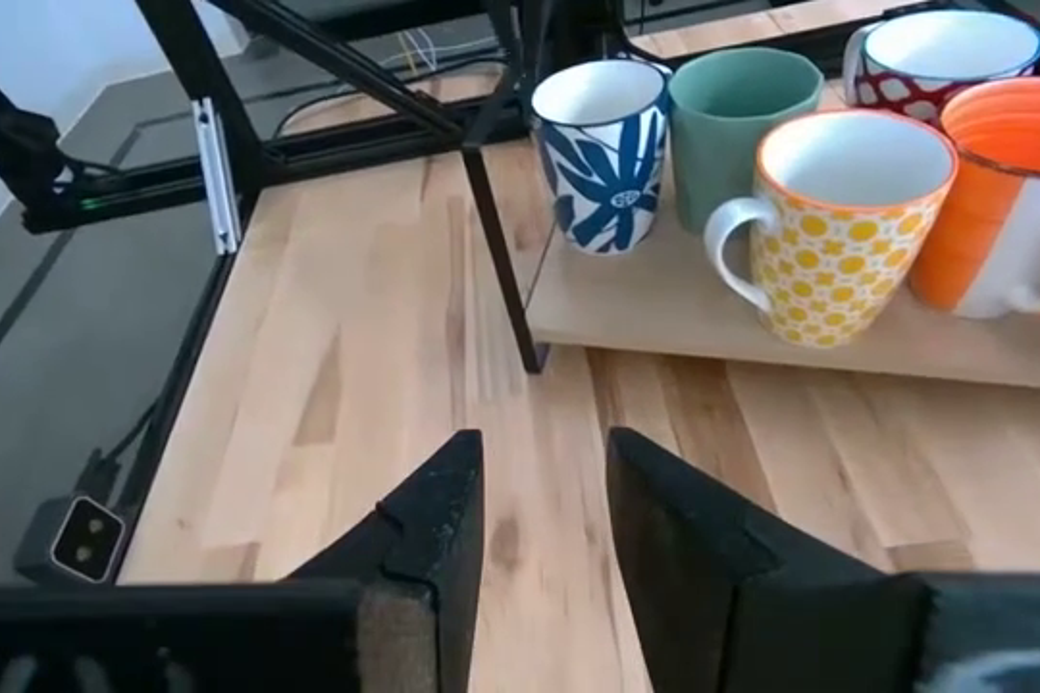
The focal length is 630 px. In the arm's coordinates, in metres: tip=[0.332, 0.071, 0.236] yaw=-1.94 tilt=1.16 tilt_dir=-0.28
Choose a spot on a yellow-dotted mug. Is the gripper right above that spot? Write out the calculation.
Yellow-dotted mug: pixel (858, 166)
Going straight down, the gripper lands: below the picture
Error right in the picture ≈ 0.158 m
Error up in the picture ≈ 0.225 m
Picture right, in the arm's axes = (cos(yaw), sin(yaw)) = (cos(-1.94), sin(-1.94)) = (-0.361, -0.933)
Picture up, in the arm's axes = (-sin(yaw), cos(yaw)) = (0.933, -0.361)
Move = error right * picture right + error up * picture up = 0.158 * (-0.361, -0.933) + 0.225 * (0.933, -0.361) = (0.153, -0.229) m
Target = tip + move = (0.332, 0.071) + (0.153, -0.229) = (0.485, -0.158) m
Distance to move = sqrt(0.153^2 + (-0.229)^2) = 0.275 m
Lined up (within 0.02 m)? 0.275 >= 0.02, so no
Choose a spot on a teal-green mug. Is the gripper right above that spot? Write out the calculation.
Teal-green mug: pixel (746, 87)
Going straight down, the gripper lands: below the picture
Error right in the picture ≈ 0.137 m
Error up in the picture ≈ 0.346 m
Picture right, in the arm's axes = (cos(yaw), sin(yaw)) = (cos(-1.94), sin(-1.94)) = (-0.361, -0.933)
Picture up, in the arm's axes = (-sin(yaw), cos(yaw)) = (0.933, -0.361)
Move = error right * picture right + error up * picture up = 0.137 * (-0.361, -0.933) + 0.346 * (0.933, -0.361) = (0.273, -0.253) m
Target = tip + move = (0.332, 0.071) + (0.273, -0.253) = (0.605, -0.182) m
Distance to move = sqrt(0.273^2 + (-0.253)^2) = 0.372 m
Lined up (within 0.02 m)? 0.372 >= 0.02, so no
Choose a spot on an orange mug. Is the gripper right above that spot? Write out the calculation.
Orange mug: pixel (1008, 253)
Going straight down, the gripper lands: below the picture
Error right in the picture ≈ 0.213 m
Error up in the picture ≈ 0.178 m
Picture right, in the arm's axes = (cos(yaw), sin(yaw)) = (cos(-1.94), sin(-1.94)) = (-0.361, -0.933)
Picture up, in the arm's axes = (-sin(yaw), cos(yaw)) = (0.933, -0.361)
Move = error right * picture right + error up * picture up = 0.213 * (-0.361, -0.933) + 0.178 * (0.933, -0.361) = (0.089, -0.263) m
Target = tip + move = (0.332, 0.071) + (0.089, -0.263) = (0.421, -0.192) m
Distance to move = sqrt(0.089^2 + (-0.263)^2) = 0.278 m
Lined up (within 0.02 m)? 0.278 >= 0.02, so no
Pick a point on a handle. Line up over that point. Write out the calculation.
Handle: pixel (742, 210)
Going straight down, the gripper lands: below the picture
Error right in the picture ≈ 0.093 m
Error up in the picture ≈ 0.198 m
Picture right, in the arm's axes = (cos(yaw), sin(yaw)) = (cos(-1.94), sin(-1.94)) = (-0.361, -0.933)
Picture up, in the arm's axes = (-sin(yaw), cos(yaw)) = (0.933, -0.361)
Move = error right * picture right + error up * picture up = 0.093 * (-0.361, -0.933) + 0.198 * (0.933, -0.361) = (0.151, -0.158) m
Target = tip + move = (0.332, 0.071) + (0.151, -0.158) = (0.483, -0.087) m
Distance to move = sqrt(0.151^2 + (-0.158)^2) = 0.219 m
Lined up before the move (within 0.02 m)? 0.219 >= 0.02, so no
